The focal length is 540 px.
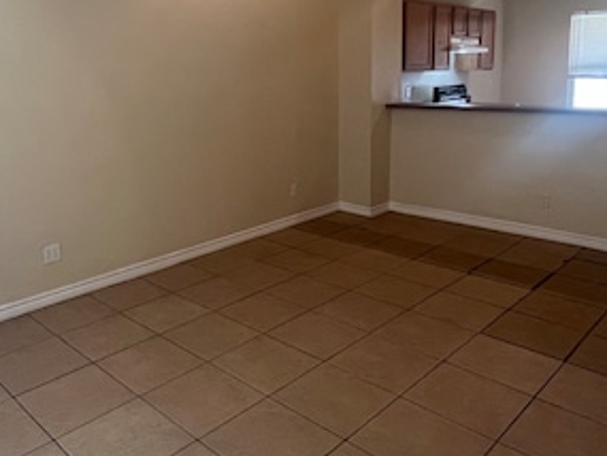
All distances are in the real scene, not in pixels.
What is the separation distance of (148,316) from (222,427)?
3.63ft

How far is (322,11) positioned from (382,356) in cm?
322

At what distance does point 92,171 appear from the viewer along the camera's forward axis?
3.39 metres

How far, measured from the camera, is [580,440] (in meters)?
2.50

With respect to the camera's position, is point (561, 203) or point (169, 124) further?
point (561, 203)

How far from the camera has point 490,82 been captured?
7937 millimetres

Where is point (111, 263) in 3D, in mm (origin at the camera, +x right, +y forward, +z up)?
(-1361, 3684, -221)

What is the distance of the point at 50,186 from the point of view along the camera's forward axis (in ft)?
10.5

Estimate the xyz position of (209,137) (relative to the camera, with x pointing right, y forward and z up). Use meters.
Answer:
(-0.76, 4.09, 0.73)

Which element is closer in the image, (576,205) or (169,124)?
(169,124)

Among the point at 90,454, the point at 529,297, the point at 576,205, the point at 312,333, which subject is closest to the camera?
the point at 90,454

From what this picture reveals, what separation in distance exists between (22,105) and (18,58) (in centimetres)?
28

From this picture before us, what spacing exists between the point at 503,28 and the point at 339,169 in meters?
4.25

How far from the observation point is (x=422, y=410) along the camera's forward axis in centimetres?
261

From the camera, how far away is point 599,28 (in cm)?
754

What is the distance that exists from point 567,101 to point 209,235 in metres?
6.02

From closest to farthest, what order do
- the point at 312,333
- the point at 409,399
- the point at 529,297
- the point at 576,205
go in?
1. the point at 409,399
2. the point at 312,333
3. the point at 529,297
4. the point at 576,205

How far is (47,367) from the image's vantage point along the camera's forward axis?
274 cm

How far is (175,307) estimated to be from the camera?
11.2 ft

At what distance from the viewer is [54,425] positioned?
7.71 ft

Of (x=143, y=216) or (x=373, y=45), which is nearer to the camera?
(x=143, y=216)

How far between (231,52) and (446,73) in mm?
3565

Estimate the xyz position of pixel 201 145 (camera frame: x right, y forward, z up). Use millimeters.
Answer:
(-816, 4049, 659)
